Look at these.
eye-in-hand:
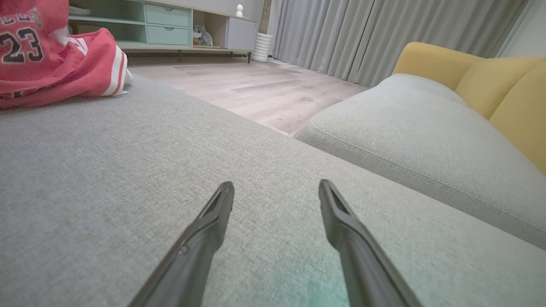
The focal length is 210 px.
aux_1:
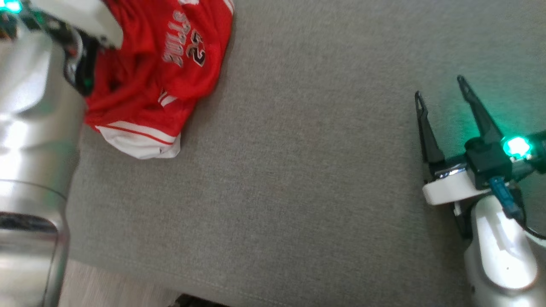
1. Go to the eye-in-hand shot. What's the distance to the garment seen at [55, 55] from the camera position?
22.1 cm
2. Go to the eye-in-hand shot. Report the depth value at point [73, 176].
13.9 cm
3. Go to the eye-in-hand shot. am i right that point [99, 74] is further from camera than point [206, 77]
No
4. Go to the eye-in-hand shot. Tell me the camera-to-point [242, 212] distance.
14.1 cm
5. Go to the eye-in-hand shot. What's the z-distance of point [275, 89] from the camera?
194.3 cm
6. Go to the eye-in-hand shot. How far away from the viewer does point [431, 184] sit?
35.8 cm
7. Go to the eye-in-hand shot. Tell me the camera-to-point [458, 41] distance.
241.7 cm
